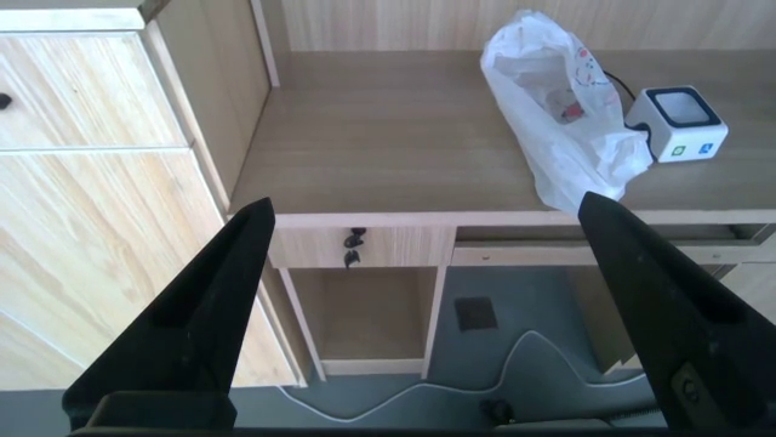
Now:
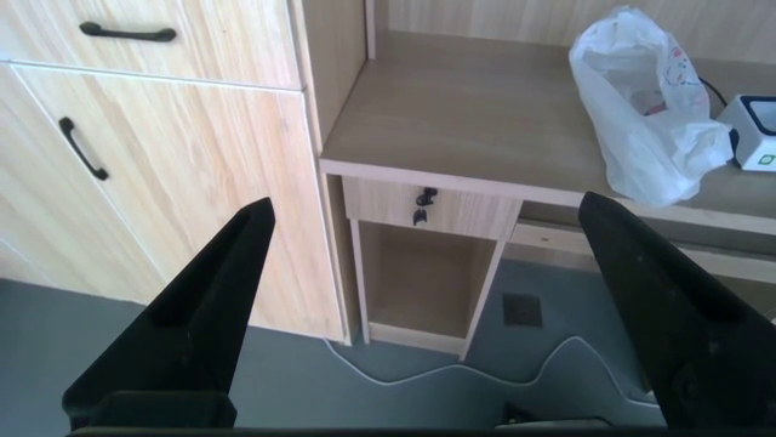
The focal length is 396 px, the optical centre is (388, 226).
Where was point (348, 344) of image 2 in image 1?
[303, 385]
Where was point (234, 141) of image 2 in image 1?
[121, 209]
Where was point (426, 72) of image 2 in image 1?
[337, 95]
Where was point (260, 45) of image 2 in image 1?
[124, 102]
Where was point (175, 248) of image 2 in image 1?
[79, 329]
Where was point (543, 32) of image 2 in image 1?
[452, 38]
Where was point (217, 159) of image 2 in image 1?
[105, 231]
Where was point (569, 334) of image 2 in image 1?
[524, 329]
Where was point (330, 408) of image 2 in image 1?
out of view
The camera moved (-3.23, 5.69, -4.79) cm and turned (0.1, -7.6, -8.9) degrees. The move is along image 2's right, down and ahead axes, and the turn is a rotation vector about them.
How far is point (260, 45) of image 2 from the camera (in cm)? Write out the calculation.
Same point in image 1: (124, 102)
Lens distortion: small
Without the rotation = (124, 102) rotated by (-0.1, 7.6, 8.9) degrees = (214, 79)
Disparity in x = 214 − 260 = -46 px
Pixels from centre = 214 − 388 = -174 px
Depth = (focal length × move right − pixels from centre × move ahead) / disparity = (396 × (-3.23) − (-174) × (-4.79)) / (-46) = (-1279.08 − 833.46) / (-46) = -2112.54 / (-46) = 45.9 cm
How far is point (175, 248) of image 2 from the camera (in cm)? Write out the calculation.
Same point in image 1: (79, 329)
Lens distortion: small
Without the rotation = (79, 329) rotated by (-0.1, 7.6, 8.9) degrees = (145, 280)
Disparity in y = 280 − 248 = 32 px
Pixels from centre = 280 − 226 = 54 px
Depth = (focal length × move down − pixels from centre × move ahead) / disparity = (396 × 5.69 − 54 × (-4.79)) / 32 = (2253.24 − (-258.66)) / 32 = 2511.9 / 32 = 78.5 cm
